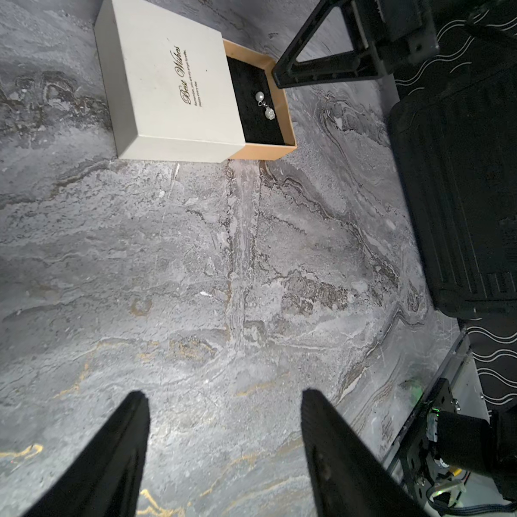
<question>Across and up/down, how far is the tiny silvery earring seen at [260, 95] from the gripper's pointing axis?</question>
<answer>right: 3 cm, then up: 8 cm</answer>
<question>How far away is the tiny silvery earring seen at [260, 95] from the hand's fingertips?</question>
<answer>25 cm</answer>
